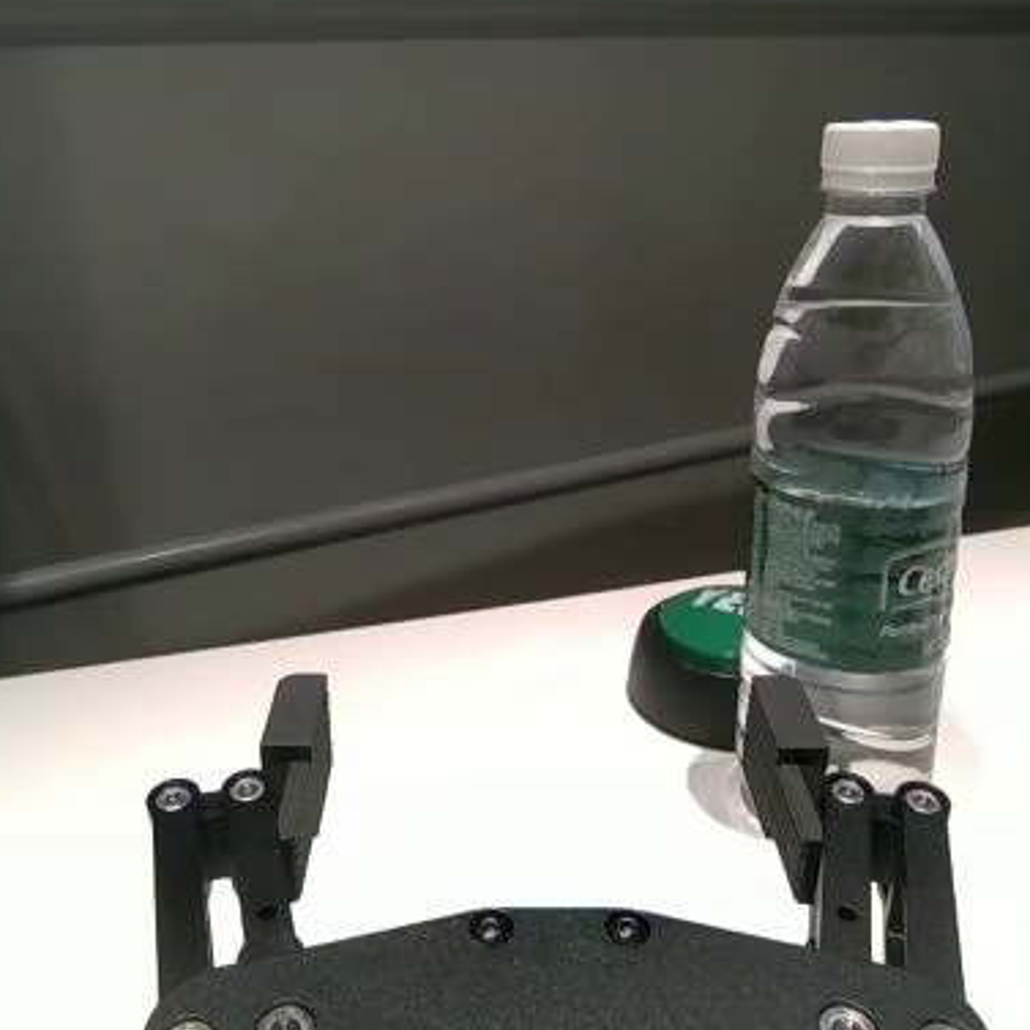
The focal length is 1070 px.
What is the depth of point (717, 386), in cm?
109.5
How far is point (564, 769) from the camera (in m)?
0.395
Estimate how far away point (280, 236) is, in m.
0.875
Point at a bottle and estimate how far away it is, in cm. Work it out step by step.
Position in the image: (864, 362)
Opposite edges: (752, 447), (965, 458)
Size in the image = √((965 - 752)² + (458 - 447)²) = 213 px
True size ≈ 6.0 cm
Depth = focal length × true size / size in the image = 1070 × 6.0 / 213 = 30.1 cm
